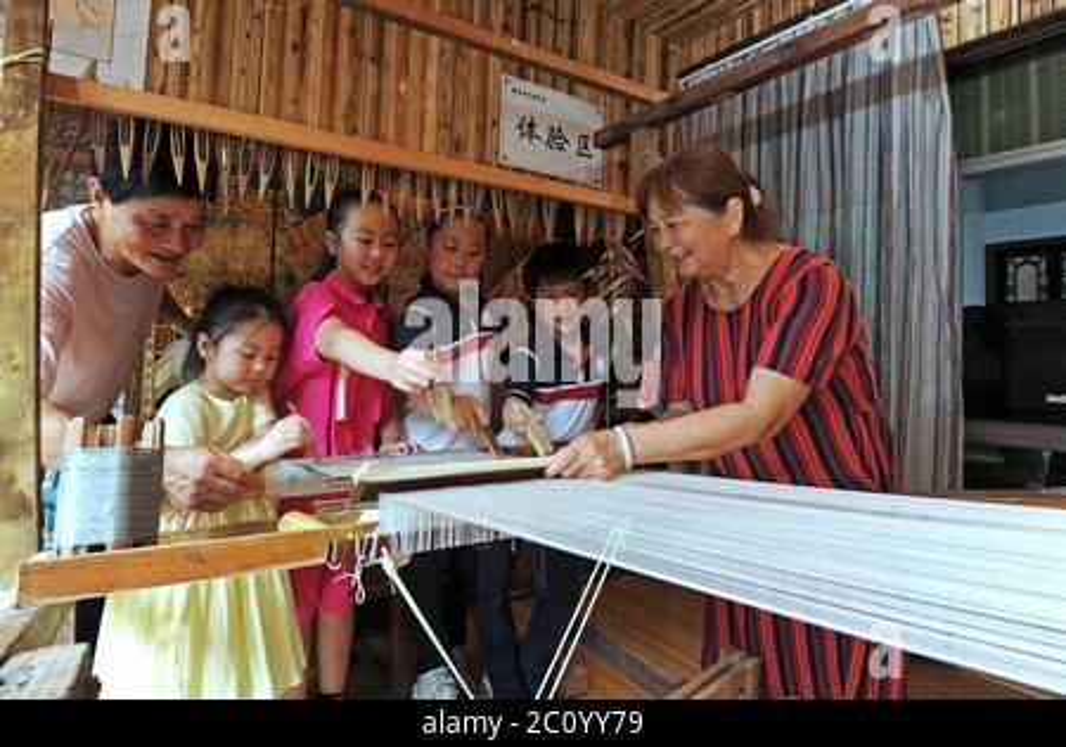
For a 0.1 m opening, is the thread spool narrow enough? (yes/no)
No.
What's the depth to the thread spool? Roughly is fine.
1.1 m.
